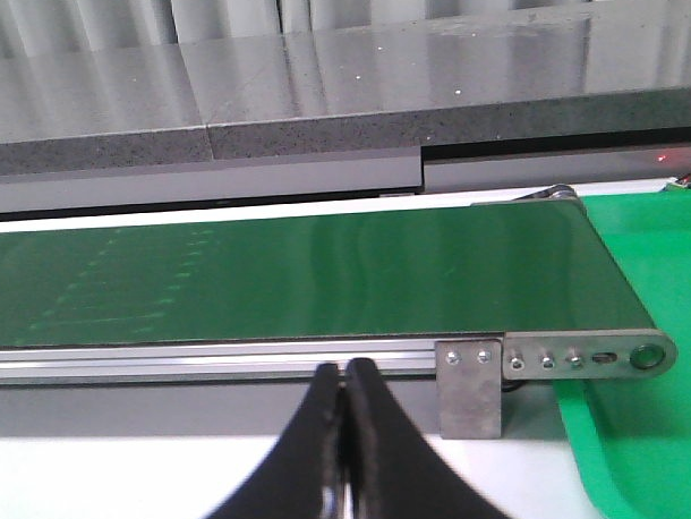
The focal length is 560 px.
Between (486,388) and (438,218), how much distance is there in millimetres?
142

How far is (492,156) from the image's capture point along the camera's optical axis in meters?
0.59

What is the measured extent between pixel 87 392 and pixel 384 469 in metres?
0.37

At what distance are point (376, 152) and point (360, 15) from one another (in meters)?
0.62

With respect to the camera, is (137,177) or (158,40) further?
(158,40)

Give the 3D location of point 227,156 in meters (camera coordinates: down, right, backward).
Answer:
(-0.108, -0.124, -0.583)

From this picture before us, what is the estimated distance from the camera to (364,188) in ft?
2.00

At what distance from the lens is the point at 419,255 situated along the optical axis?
1.179ft

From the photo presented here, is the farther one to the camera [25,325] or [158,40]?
[158,40]

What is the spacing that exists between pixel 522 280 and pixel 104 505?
0.26 metres

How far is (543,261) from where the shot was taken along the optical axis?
13.35 inches

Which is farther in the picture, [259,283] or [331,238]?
[331,238]

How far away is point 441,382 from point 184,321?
0.489 ft

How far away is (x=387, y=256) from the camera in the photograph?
36.2 cm

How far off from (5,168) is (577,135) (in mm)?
606

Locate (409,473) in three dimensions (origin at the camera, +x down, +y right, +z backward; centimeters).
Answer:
(2.8, 0.8, -7.4)

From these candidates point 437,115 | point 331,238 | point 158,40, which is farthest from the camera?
point 158,40

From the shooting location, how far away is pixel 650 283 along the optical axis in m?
0.42

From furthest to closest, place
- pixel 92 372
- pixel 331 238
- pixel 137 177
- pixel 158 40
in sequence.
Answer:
1. pixel 158 40
2. pixel 137 177
3. pixel 331 238
4. pixel 92 372

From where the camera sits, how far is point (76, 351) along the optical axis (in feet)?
1.03

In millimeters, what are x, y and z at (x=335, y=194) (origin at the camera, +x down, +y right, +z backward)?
(-72, -11, -617)

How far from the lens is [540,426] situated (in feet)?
1.05

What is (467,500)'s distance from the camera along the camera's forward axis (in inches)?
2.66
